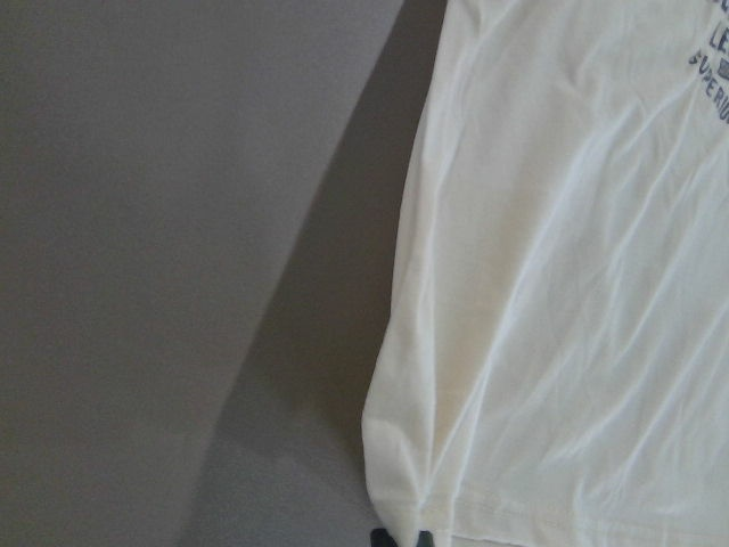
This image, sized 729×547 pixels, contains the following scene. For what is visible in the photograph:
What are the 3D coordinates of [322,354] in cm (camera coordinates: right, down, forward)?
(-1.5, 2.7, 18.5)

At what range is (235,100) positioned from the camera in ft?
0.532

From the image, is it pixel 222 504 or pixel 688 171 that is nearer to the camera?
pixel 222 504

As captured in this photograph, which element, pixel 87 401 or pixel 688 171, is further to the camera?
pixel 688 171

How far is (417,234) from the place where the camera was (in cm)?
19.4

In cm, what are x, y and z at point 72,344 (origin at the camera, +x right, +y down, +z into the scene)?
(-8.3, 1.9, 15.1)

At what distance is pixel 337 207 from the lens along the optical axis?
18.1cm

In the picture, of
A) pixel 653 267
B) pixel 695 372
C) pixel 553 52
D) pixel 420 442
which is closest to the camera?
pixel 420 442

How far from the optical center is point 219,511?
176 mm

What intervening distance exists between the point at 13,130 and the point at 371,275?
0.114m

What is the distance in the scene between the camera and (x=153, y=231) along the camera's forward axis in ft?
0.513

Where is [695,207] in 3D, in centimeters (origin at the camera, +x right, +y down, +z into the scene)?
(16.5, -3.4, 26.5)

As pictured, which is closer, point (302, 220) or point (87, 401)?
point (87, 401)

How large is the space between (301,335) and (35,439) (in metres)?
0.082

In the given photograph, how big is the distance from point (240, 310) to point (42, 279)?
0.183ft

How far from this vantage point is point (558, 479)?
0.244 m

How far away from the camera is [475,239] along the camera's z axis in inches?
8.14

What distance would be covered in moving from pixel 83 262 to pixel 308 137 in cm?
7.8

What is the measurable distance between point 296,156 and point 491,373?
118 millimetres

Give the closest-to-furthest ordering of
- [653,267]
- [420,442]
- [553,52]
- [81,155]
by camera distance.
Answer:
[81,155], [420,442], [553,52], [653,267]

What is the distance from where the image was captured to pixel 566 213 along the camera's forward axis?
0.741 ft

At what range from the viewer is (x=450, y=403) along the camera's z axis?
0.198m

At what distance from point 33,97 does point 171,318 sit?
0.070 m
